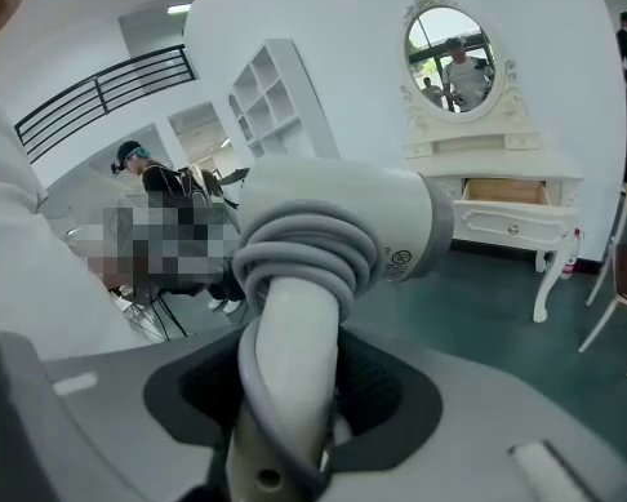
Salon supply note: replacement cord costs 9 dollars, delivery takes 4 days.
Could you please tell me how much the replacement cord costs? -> 9 dollars
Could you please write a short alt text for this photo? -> A gripper holds a pale hair dryer with its grey cord wrapped around it, in a room with an ornate white dressing table.
Point <129, 119> — depth? Answer in inches. -> 68 inches.
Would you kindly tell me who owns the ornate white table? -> I can't tell from the photo who owns the table.
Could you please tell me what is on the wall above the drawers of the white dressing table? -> An oval mirror in an ornate white frame is above the drawers.
Note to self: check how much farther point <234, 61> is from the camera than the hair dryer @ <334, 234>. Answer in inches. -> 55 inches.
